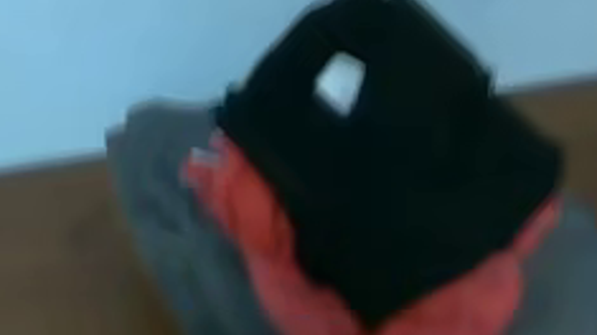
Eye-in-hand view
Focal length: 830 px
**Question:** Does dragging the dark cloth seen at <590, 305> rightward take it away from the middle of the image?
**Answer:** yes

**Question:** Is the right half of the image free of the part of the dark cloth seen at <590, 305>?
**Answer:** no

